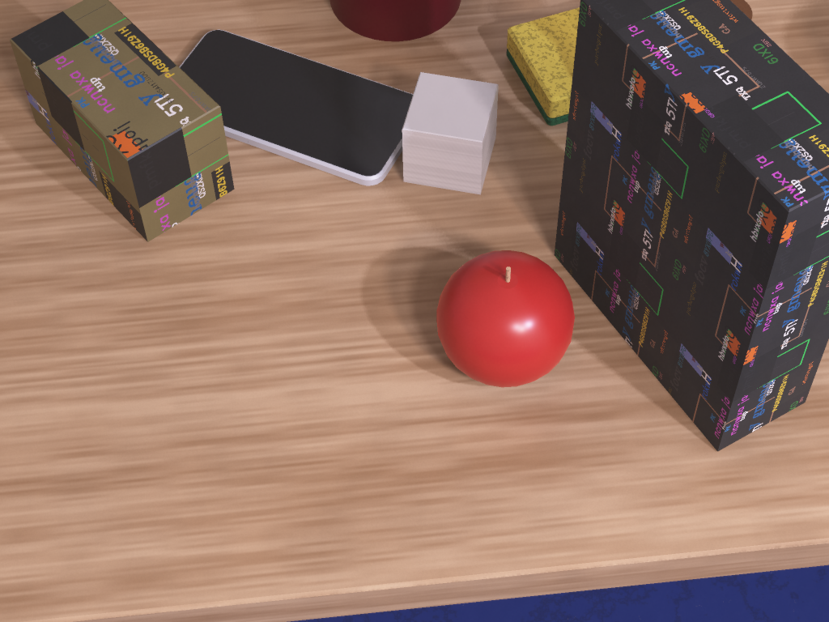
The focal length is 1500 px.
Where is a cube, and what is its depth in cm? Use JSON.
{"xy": [449, 133], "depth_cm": 86.5}
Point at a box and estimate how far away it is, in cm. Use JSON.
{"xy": [125, 115], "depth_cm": 84.1}
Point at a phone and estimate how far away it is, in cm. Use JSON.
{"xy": [301, 107], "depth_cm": 93.2}
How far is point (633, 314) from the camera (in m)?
0.811
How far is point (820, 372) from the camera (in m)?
0.822
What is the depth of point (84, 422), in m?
0.809
